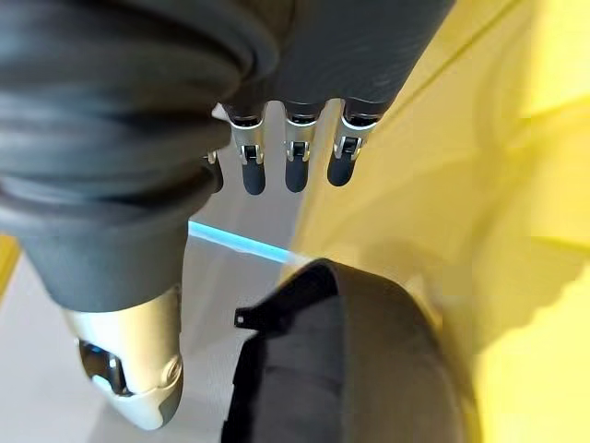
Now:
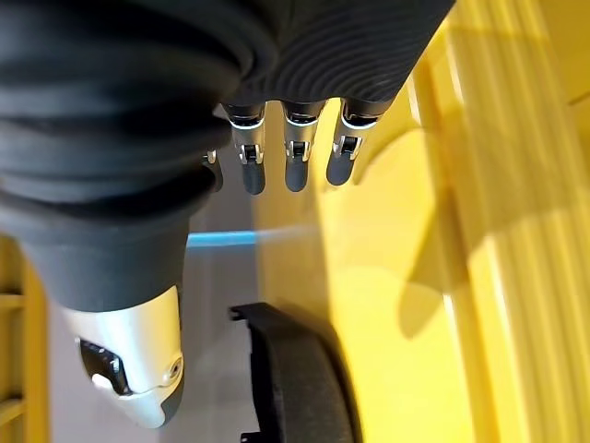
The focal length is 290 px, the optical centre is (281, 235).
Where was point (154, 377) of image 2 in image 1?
on the gripper
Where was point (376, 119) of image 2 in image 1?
on the gripper
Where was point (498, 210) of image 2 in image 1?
out of view
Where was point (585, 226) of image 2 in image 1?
out of view
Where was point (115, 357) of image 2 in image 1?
on the gripper
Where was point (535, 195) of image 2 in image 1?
out of view
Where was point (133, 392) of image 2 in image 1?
on the gripper
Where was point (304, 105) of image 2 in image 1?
on the gripper
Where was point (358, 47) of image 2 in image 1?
on the gripper
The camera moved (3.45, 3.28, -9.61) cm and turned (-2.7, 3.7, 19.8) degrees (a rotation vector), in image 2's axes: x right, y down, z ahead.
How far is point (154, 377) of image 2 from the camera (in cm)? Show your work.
In image 1: it moves with the camera, so can't triangulate
Estimated depth ≈ 8.9 cm
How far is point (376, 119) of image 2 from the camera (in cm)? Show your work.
In image 1: it moves with the camera, so can't triangulate
Estimated depth ≈ 11.5 cm
